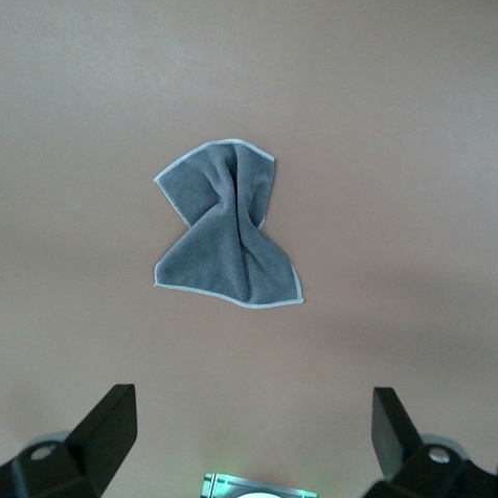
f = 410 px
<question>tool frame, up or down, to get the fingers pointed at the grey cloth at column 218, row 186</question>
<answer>It's up in the gripper's frame.</answer>
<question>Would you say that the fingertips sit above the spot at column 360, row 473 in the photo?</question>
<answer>Yes.</answer>
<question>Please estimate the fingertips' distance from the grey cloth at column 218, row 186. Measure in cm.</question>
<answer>Looks like 42.1 centimetres.</answer>
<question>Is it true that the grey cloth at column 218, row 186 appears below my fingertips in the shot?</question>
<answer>No.</answer>
